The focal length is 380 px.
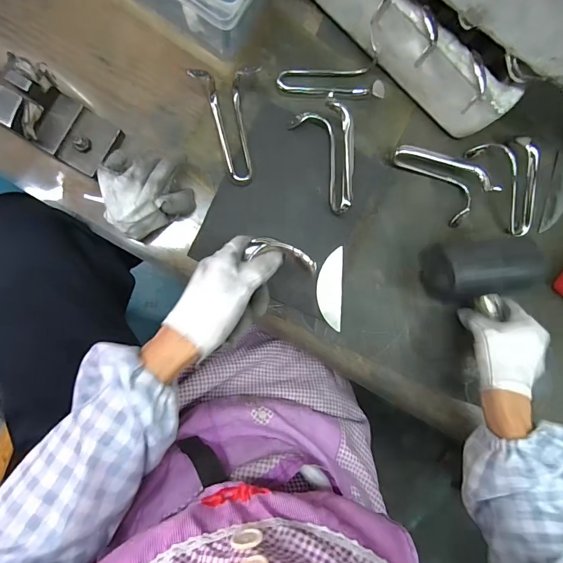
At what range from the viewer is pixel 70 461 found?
295 millimetres

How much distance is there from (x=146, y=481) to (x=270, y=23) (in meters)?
0.54

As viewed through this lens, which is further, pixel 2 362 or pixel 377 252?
pixel 377 252

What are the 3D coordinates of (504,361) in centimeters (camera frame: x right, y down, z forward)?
(22.5, 8.0, 38.4)

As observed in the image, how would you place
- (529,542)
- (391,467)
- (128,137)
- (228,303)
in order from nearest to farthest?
(228,303), (529,542), (128,137), (391,467)

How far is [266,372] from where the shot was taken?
526 millimetres

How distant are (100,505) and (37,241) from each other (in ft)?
0.84

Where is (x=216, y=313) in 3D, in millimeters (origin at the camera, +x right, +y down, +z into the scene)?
(-53, 26, 310)

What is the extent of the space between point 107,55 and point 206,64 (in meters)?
0.11

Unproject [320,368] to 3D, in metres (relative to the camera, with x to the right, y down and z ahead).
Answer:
(0.057, 0.128, 0.557)

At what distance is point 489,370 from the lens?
0.39 metres

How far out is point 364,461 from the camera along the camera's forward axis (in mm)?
482

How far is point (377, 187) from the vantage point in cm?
47.2

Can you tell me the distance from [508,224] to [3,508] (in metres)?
0.60

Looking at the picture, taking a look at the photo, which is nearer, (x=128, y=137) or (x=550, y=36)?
(x=550, y=36)

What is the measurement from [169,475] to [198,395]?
96 millimetres

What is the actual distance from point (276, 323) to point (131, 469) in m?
0.22

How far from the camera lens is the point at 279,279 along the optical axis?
17.94 inches

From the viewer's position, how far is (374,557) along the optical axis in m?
0.25

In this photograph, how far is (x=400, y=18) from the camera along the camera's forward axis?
397 mm

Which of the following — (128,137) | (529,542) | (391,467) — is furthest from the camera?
(391,467)

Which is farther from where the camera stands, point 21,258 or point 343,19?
point 343,19

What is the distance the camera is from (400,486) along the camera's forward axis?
53.65 inches
